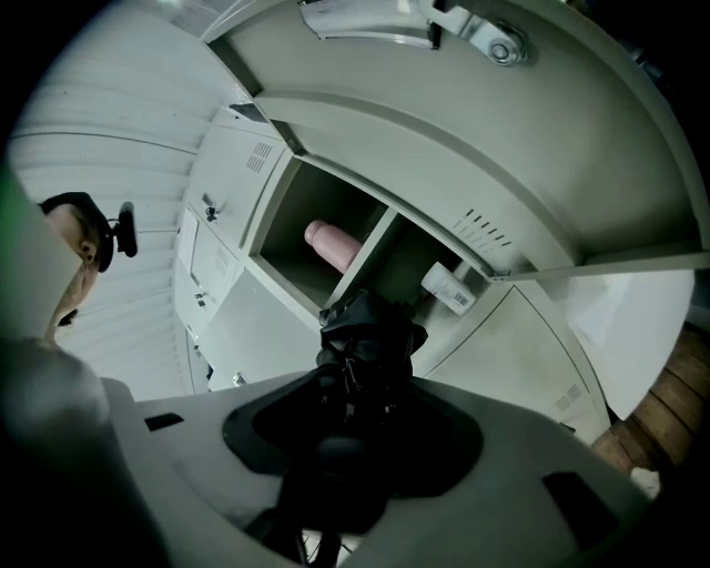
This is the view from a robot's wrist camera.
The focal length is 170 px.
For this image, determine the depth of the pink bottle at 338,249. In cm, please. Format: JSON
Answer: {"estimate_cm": 33.6}
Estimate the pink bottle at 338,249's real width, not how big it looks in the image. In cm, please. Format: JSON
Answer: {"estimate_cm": 7.2}
